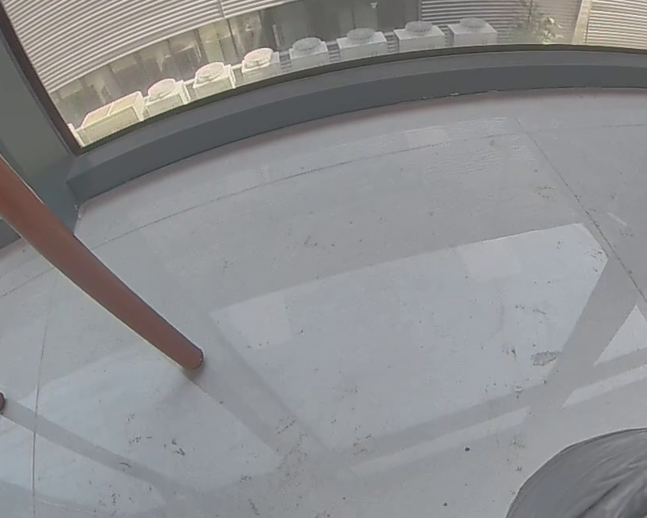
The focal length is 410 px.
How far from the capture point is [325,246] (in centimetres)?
58.9

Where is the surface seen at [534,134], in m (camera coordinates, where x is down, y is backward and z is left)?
(-0.246, -0.689, -0.357)

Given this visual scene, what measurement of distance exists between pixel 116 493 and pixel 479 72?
846 mm

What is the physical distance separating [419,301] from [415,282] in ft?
0.098

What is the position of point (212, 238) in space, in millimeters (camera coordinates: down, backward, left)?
(-33, -652, 165)

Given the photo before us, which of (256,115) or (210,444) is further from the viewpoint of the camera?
(256,115)

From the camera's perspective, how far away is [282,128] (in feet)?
2.500

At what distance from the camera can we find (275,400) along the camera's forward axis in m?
0.448

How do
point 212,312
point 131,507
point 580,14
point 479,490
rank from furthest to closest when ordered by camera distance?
point 580,14, point 212,312, point 131,507, point 479,490

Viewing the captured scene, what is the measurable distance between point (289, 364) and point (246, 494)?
0.493 ft

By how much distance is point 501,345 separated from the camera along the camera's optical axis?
42.7 centimetres

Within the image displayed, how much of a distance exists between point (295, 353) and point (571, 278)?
1.182ft

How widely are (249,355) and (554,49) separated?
31.86 inches

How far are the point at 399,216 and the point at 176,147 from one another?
417mm

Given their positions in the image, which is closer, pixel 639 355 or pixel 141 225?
pixel 639 355

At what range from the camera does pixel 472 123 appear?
71.9 cm

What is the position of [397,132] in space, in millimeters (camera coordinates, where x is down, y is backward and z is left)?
(-223, -730, -118)

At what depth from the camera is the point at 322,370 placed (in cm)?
45.9

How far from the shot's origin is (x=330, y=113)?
0.746 m

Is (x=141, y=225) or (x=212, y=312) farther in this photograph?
(x=141, y=225)

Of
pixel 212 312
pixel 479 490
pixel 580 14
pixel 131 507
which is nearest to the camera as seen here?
pixel 479 490

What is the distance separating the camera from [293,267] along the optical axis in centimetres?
57.5

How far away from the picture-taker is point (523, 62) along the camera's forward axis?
730 mm
